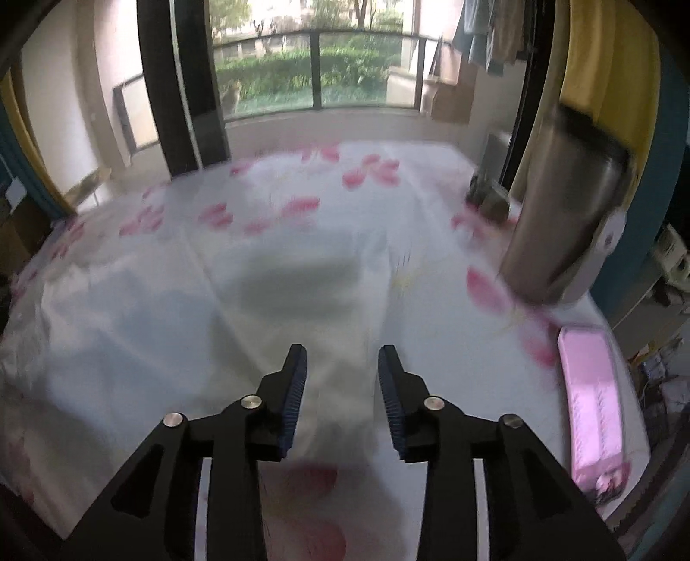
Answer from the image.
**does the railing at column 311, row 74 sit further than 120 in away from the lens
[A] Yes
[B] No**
[B]

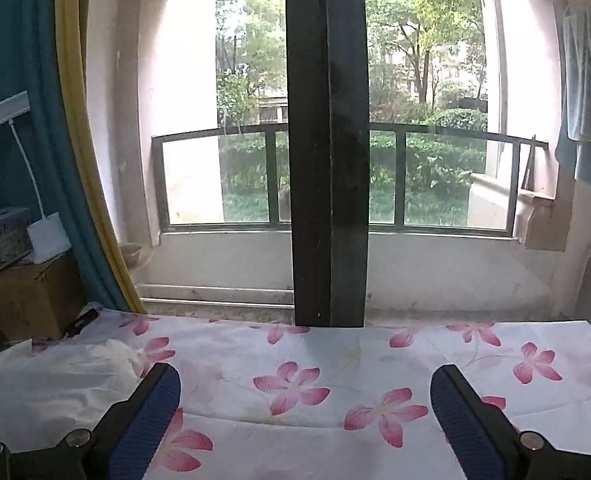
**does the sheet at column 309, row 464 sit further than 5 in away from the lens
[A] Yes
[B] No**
[A]

